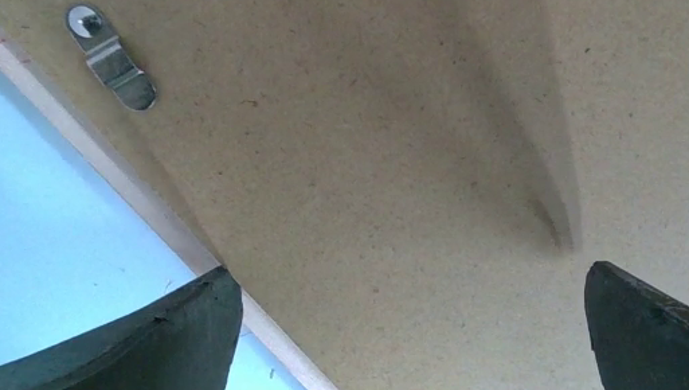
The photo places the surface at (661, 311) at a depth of 9.9 cm.
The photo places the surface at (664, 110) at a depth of 14.9 cm.
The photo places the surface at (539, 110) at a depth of 14.8 cm.
